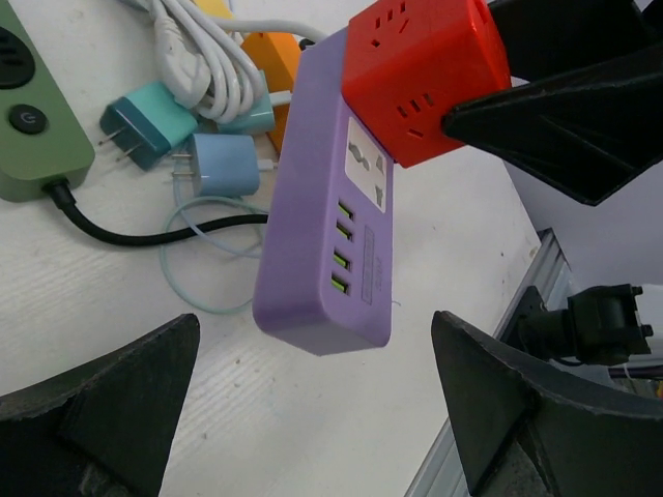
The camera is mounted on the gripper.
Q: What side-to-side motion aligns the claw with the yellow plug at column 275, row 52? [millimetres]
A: Left by 39 millimetres
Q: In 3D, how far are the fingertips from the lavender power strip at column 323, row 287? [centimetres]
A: 2 centimetres
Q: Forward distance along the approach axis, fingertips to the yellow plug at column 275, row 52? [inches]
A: 10 inches
